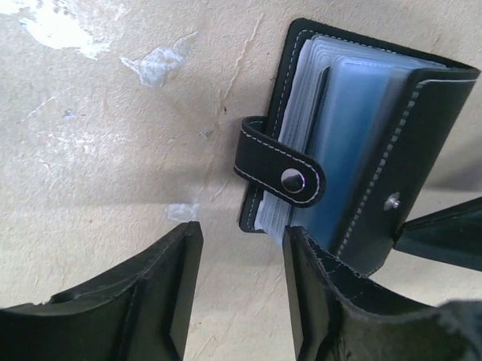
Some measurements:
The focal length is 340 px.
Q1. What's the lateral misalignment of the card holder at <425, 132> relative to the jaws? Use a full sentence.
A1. The side-to-side move that centers the gripper on the card holder at <425, 132> is 0.074 meters right.

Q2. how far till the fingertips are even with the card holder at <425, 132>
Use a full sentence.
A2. The fingertips would draw level with the card holder at <425, 132> after a forward move of 0.022 meters.

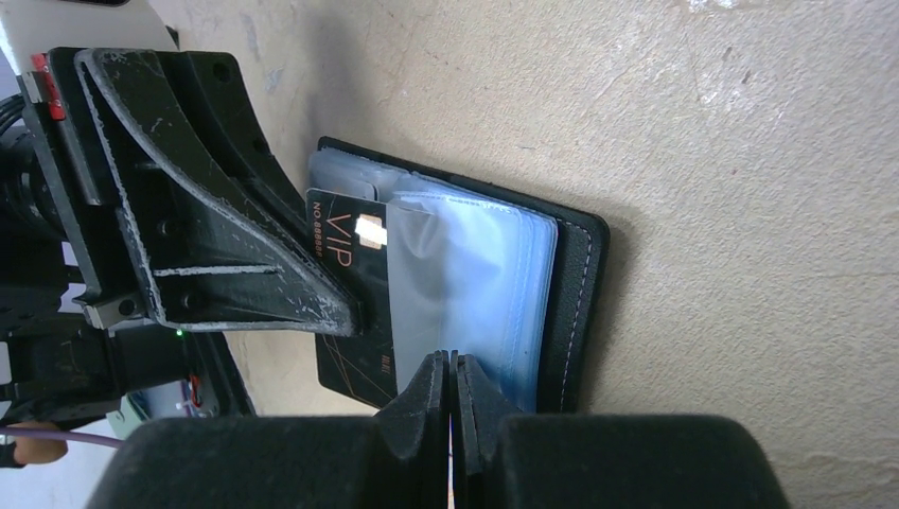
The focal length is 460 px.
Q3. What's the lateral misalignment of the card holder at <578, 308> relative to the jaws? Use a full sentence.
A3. The side-to-side move that centers the gripper on the card holder at <578, 308> is 0.033 meters right.

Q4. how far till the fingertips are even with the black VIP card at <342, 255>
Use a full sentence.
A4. The fingertips would draw level with the black VIP card at <342, 255> after a forward move of 0.040 meters.

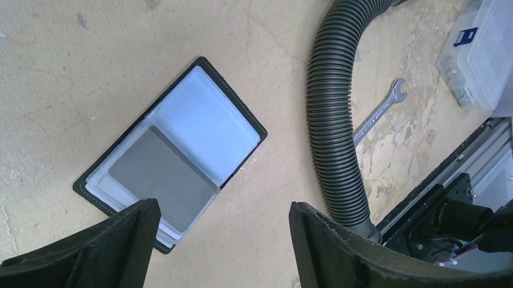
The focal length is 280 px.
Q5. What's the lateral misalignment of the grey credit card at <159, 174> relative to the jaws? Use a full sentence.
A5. The side-to-side move that centers the gripper on the grey credit card at <159, 174> is 0.060 meters left.

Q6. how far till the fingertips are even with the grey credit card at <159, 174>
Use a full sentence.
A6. The fingertips would draw level with the grey credit card at <159, 174> after a forward move of 0.072 meters.

